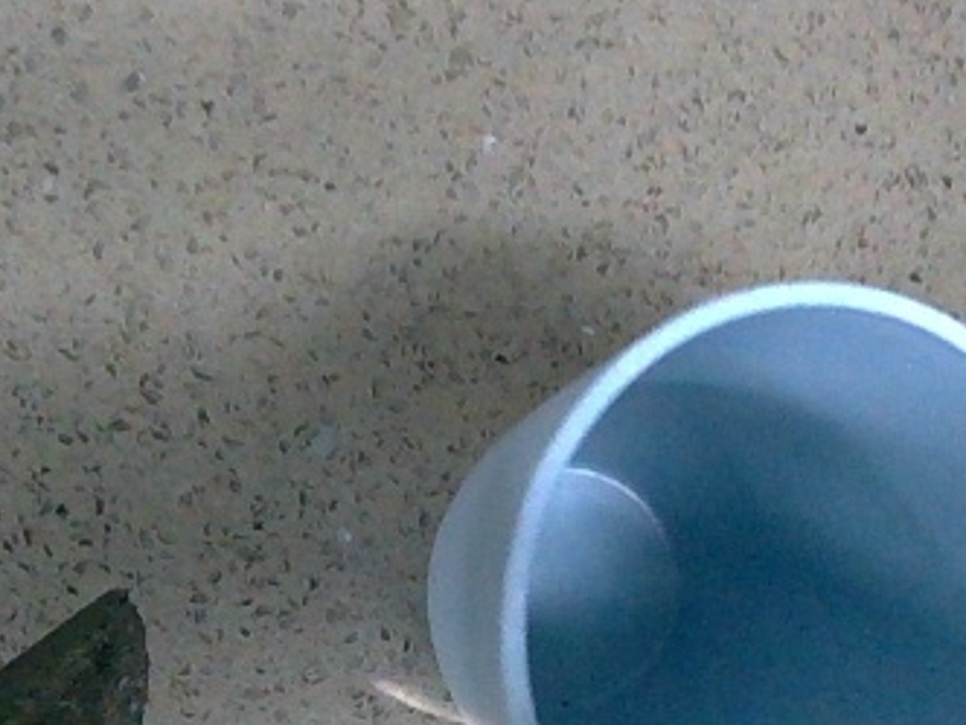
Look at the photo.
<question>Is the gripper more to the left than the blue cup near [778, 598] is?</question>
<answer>Yes</answer>
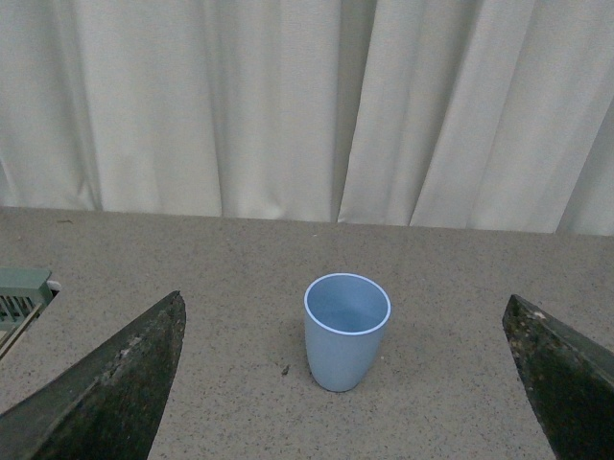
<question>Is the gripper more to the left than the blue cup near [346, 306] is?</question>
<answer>Yes</answer>
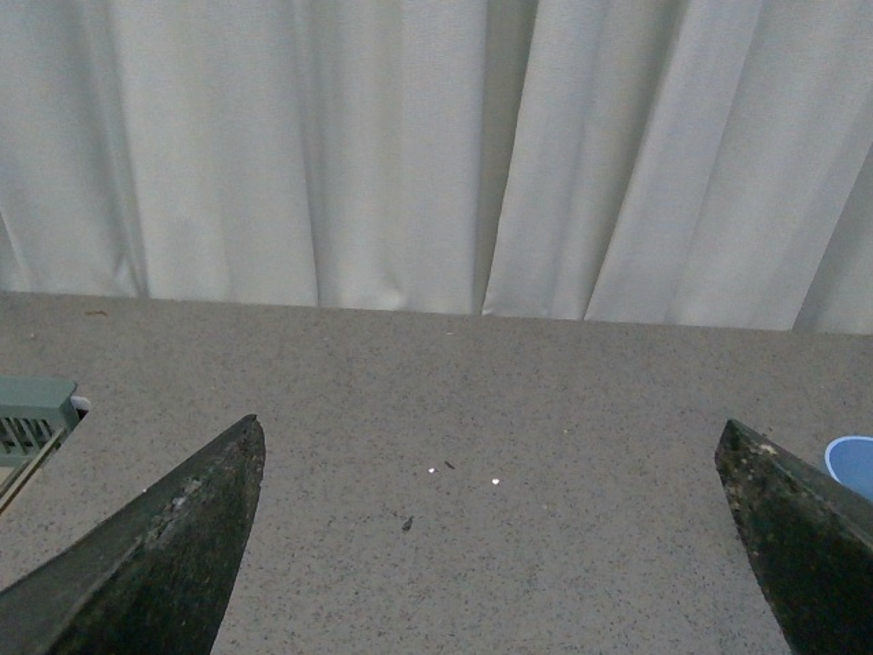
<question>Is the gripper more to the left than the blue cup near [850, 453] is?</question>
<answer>Yes</answer>
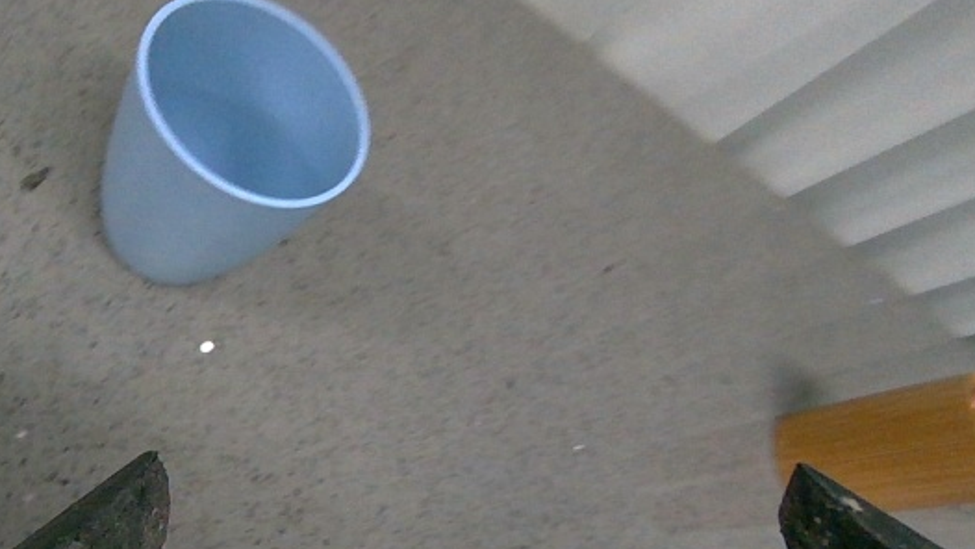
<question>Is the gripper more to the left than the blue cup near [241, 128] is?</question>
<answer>No</answer>
